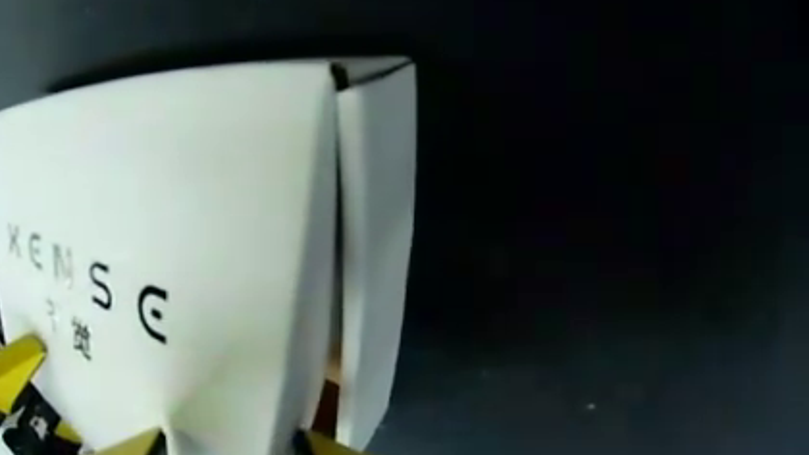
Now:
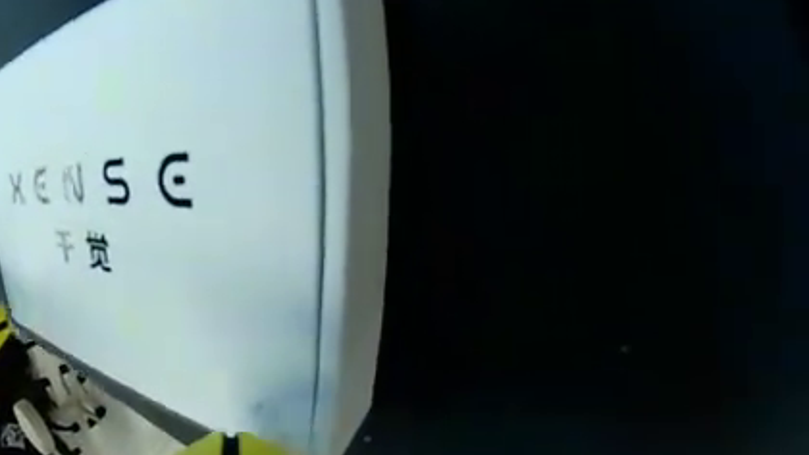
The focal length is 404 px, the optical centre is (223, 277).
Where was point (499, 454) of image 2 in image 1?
[485, 452]
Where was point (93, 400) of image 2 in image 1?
hidden
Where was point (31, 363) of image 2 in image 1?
hidden
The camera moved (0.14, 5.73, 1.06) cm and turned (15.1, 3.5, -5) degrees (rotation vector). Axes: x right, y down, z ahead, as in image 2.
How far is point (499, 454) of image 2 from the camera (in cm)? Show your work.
In image 1: (485, 452)
Lens distortion: too large to triangulate
Depth by eye ≈ 10.6 cm
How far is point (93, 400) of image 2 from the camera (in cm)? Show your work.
In image 1: hidden, so can't triangulate
Depth by eye ≈ 215.5 cm
